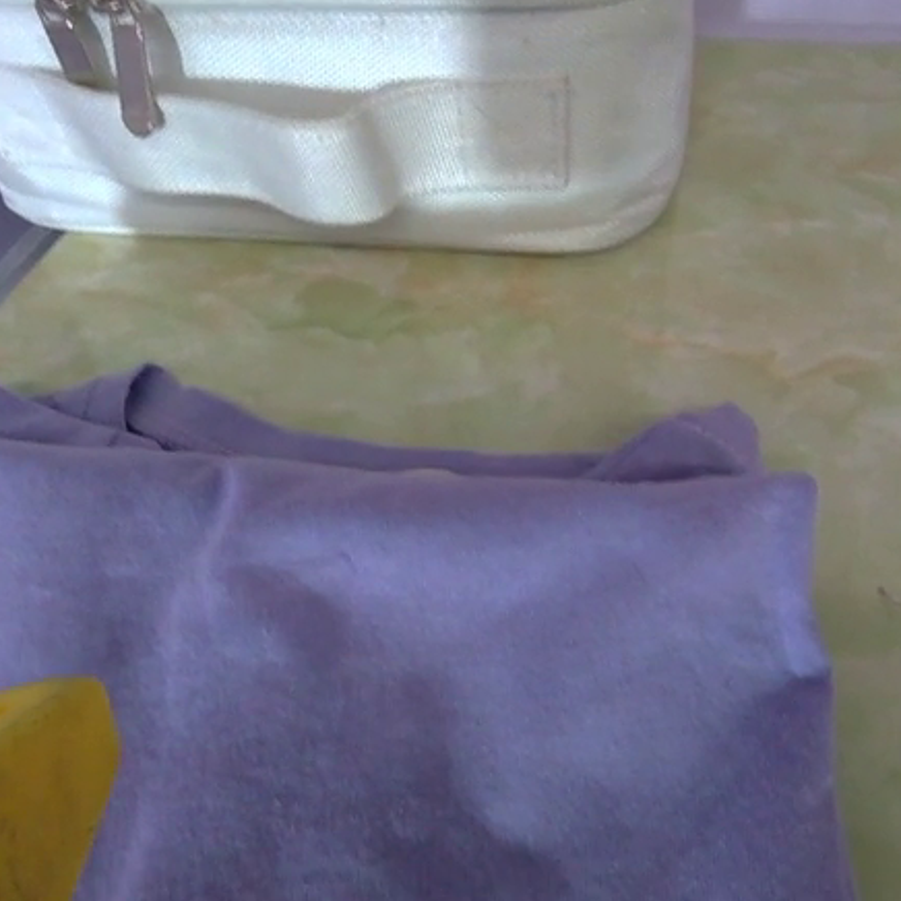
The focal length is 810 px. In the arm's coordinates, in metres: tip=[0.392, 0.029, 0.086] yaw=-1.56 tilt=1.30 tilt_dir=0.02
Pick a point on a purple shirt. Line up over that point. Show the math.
Purple shirt: pixel (465, 687)
Going straight down, the gripper lands at: (523, 797)
Offset right in the picture ≈ -0.010 m
Offset up in the picture ≈ 0.016 m
Picture right, in the arm's axes = (cos(yaw), sin(yaw)) = (cos(-1.56), sin(-1.56)) = (0.011, -1.000)
Picture up, in the arm's axes = (-sin(yaw), cos(yaw)) = (1.000, 0.011)
Move = offset right × picture right + offset up × picture up = -0.010 × (0.011, -1.000) + 0.016 × (1.000, 0.011) = (0.016, 0.010) m
New position = tip + move = (0.392, 0.029) + (0.016, 0.010) = (0.408, 0.039) m
Distance to move = √(0.016² + 0.010²) = 0.019 m
Lined up before moving (within 0.02 m)? 0.019 < 0.02, so yes
